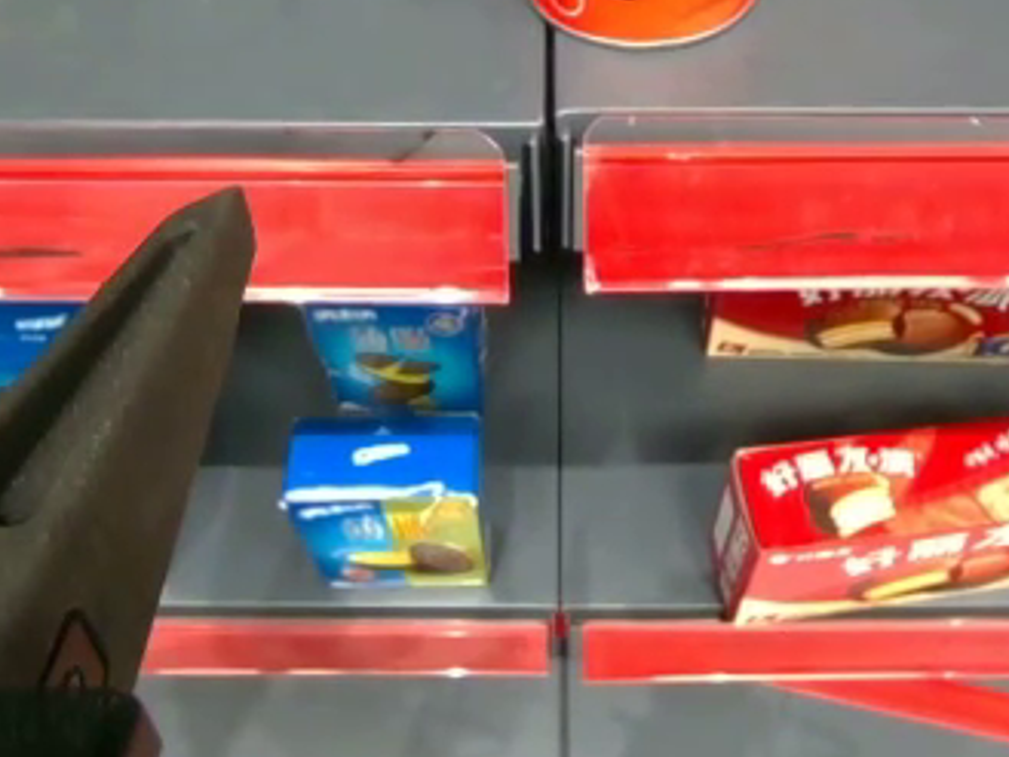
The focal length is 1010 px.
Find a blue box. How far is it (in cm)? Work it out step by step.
Location: (381, 476)
Edges: (280, 502), (476, 502)
Size in pixels = 476 - 280 = 196 px
Physical size ≈ 8.8 cm
Distance = focal length × physical size / size in pixels = 1010 × 8.8 / 196 = 45.3 cm
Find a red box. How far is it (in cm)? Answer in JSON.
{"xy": [872, 519], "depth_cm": 46.3}
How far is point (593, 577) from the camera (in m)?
0.532
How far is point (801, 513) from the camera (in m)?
0.466
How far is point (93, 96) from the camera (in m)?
0.259
